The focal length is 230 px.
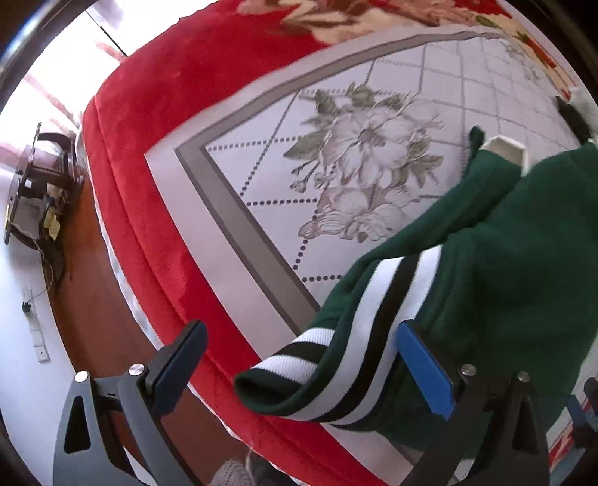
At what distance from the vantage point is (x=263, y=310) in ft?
0.546

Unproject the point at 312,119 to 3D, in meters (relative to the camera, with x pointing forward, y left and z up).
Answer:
(0.180, -0.012, 0.120)

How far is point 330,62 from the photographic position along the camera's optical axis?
7.30 inches

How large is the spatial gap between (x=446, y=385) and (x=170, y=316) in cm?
21.1

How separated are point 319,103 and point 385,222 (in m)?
0.127

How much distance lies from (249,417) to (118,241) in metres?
0.228

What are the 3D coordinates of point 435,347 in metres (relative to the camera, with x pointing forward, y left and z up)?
(0.075, -0.056, -0.039)

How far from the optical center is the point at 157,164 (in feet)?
0.617

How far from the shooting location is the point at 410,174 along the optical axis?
0.562ft

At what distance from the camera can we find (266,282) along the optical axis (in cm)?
17.0

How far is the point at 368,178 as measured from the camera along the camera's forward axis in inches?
6.91

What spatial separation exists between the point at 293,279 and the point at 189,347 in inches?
3.84

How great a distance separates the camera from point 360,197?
6.88 inches

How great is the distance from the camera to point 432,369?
6.6cm

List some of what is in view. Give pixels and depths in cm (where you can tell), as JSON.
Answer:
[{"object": "red floral blanket", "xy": [146, 145], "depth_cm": 19.4}, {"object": "sweater", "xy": [504, 261]}, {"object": "black-and-white striped band", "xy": [358, 336]}]
